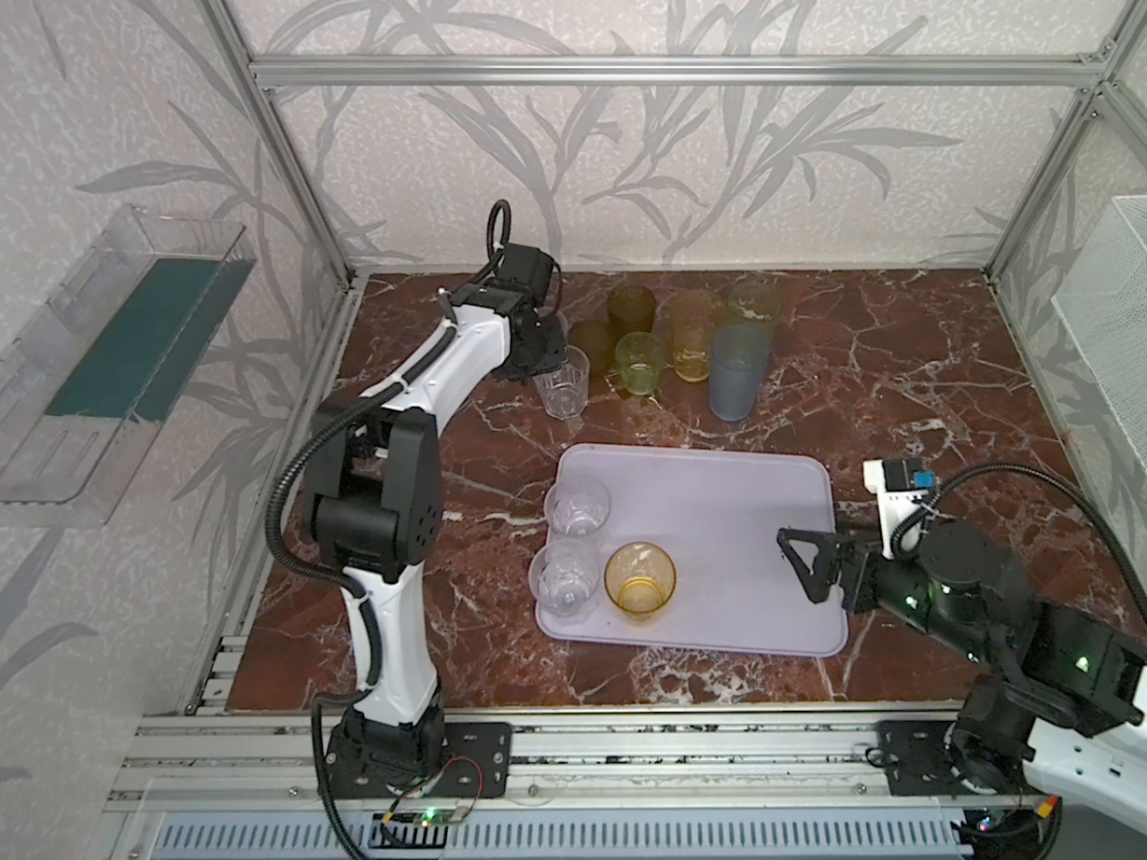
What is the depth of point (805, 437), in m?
1.024
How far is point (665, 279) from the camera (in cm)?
123.0
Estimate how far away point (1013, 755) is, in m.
0.631
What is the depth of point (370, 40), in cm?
95.1
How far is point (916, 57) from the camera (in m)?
0.982
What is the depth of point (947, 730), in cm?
68.2
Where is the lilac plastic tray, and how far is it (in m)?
(721, 516), 0.967 m
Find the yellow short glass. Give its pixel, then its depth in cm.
(641, 576), 86.9 cm
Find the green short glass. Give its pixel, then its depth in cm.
(641, 354), 107.2 cm
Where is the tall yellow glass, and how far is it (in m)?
(689, 315), 1.048 m
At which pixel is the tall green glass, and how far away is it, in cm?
(754, 292), 127.0 cm
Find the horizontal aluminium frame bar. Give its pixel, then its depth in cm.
(1047, 72), 96.9 cm
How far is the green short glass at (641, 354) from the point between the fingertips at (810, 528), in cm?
42.0
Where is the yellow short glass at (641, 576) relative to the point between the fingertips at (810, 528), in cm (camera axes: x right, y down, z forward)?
-18.1, 10.0, 13.3
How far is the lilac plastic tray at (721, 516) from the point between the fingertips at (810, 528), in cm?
24.5
